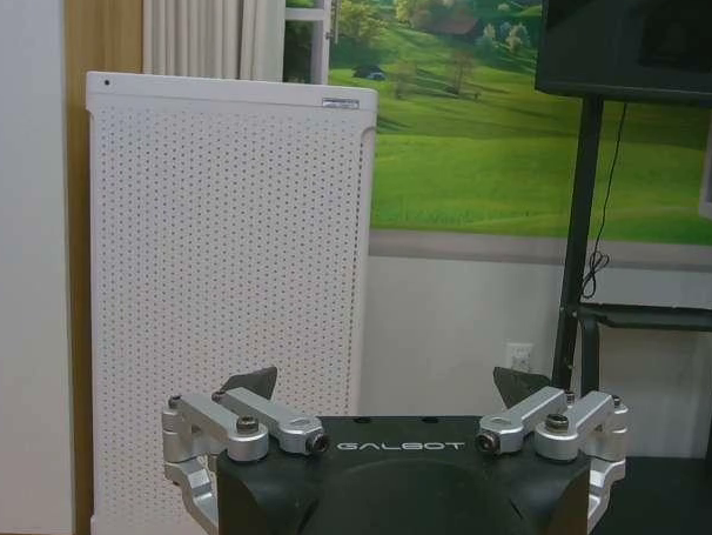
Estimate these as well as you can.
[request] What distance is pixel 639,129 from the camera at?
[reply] It's about 1.38 meters away.
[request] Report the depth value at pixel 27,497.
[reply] 1.01 meters from the camera.
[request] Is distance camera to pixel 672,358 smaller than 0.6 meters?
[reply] no
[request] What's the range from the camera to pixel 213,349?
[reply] Depth: 0.94 meters.
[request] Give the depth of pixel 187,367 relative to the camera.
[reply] Roughly 0.95 meters from the viewpoint.
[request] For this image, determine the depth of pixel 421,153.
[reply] Maybe 1.40 meters.
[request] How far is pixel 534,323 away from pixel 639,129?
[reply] Around 0.67 meters.
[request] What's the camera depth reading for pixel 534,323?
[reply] Roughly 1.46 meters.
